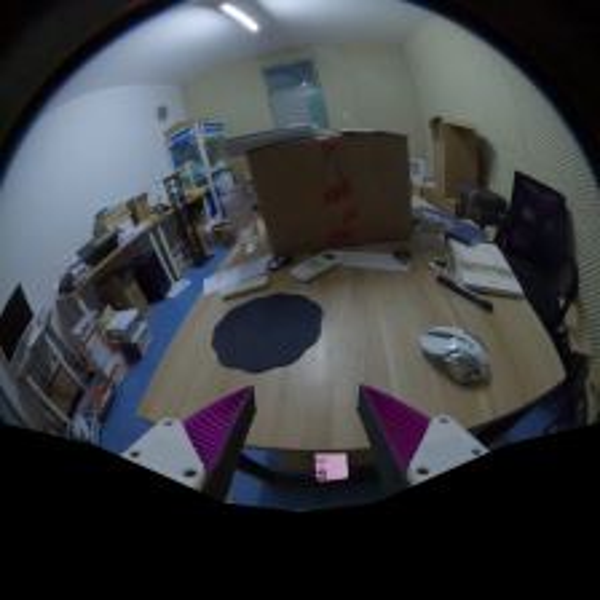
### How far does the camera sit from the dark oval mouse mat? Round it.
0.43 meters.

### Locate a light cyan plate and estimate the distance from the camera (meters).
This image doesn't seem to have a light cyan plate in it.

### Any idea how far pixel column 387, row 223 is from the large cardboard box seen at column 333, row 191? Round it.
It's about 0.18 meters.

